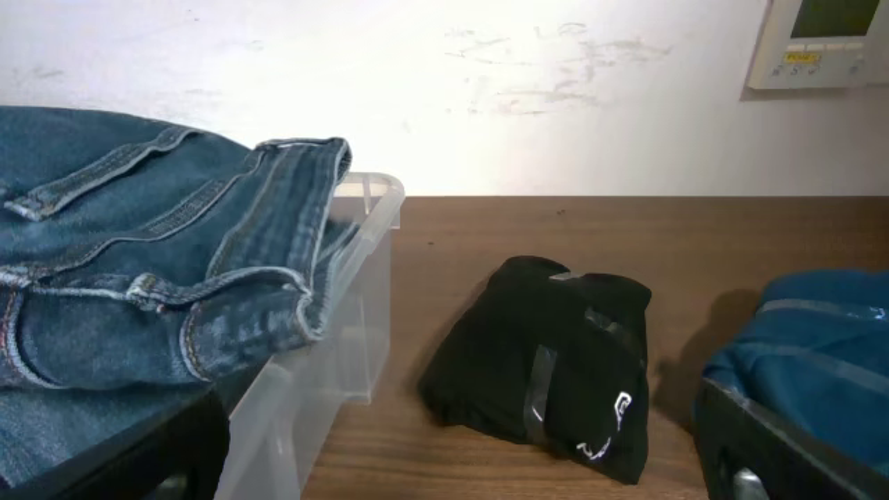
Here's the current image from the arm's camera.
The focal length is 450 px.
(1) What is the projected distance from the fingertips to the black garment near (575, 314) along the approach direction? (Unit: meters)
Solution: 0.191 m
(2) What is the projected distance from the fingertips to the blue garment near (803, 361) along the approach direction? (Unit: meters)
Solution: 0.144 m
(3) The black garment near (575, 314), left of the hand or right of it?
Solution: right
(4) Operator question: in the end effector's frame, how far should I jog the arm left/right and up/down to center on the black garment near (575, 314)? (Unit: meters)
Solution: right 0.091 m, down 0.098 m
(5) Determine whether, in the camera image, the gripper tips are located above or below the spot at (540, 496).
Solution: above
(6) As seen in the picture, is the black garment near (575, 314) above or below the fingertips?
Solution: above
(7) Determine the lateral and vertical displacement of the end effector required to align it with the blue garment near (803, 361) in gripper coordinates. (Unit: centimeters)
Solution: right 21.6 cm, down 10.1 cm
